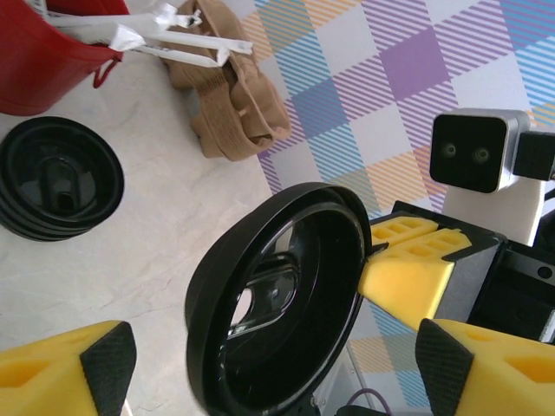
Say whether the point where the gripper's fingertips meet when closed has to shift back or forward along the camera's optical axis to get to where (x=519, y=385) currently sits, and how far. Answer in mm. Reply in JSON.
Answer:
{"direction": "back", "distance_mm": 35}

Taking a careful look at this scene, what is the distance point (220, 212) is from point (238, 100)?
0.161m

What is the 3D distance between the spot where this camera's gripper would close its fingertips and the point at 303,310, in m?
0.063

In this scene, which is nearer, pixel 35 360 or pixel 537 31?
pixel 35 360

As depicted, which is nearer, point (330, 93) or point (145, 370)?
point (145, 370)

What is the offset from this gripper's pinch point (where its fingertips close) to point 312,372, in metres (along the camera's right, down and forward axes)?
(0.016, 0.032, 0.047)

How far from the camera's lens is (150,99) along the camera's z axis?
0.441 meters

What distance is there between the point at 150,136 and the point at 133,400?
0.291 m

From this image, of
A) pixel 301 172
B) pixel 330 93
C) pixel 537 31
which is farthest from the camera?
pixel 301 172

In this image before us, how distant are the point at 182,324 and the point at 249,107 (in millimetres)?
274

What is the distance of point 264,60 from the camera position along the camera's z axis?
0.664 metres

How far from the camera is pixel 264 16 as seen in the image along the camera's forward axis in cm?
64.1

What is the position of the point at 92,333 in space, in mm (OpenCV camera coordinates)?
(-43, 29, 80)

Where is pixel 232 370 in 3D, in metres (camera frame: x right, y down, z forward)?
(-0.014, 0.059, 0.123)

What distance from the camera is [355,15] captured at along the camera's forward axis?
0.575m

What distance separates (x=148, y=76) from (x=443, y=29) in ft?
1.487

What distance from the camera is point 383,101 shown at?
59.5 centimetres

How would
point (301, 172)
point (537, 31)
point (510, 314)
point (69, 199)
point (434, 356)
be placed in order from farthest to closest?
point (301, 172), point (537, 31), point (69, 199), point (510, 314), point (434, 356)

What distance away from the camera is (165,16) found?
186 millimetres

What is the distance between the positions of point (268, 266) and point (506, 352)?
0.075 metres

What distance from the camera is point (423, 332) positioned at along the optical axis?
0.089 metres

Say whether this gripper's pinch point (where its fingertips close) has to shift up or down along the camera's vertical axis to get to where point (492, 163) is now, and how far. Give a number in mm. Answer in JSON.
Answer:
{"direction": "up", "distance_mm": 59}

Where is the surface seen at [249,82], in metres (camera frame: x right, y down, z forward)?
(-0.031, -0.170, 0.458)

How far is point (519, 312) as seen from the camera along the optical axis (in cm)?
16.7

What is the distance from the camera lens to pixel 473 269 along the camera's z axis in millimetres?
152

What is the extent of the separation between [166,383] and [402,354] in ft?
1.779

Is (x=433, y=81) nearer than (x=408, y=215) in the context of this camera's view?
No
